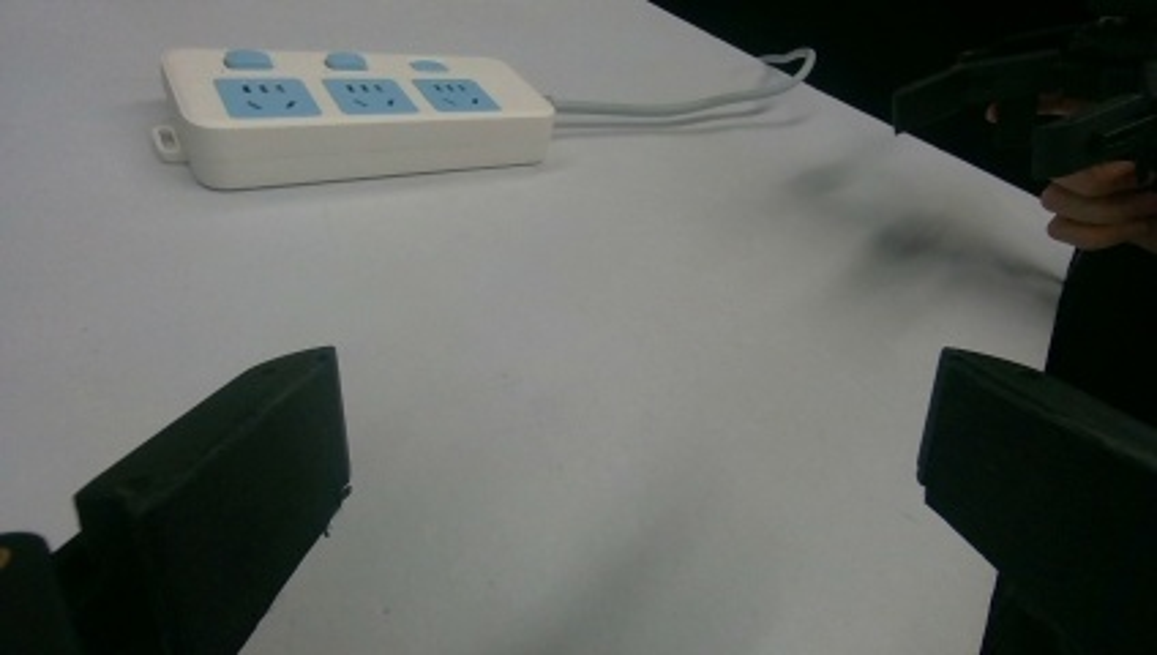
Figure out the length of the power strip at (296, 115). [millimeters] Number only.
161
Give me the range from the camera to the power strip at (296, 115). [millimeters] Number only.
235
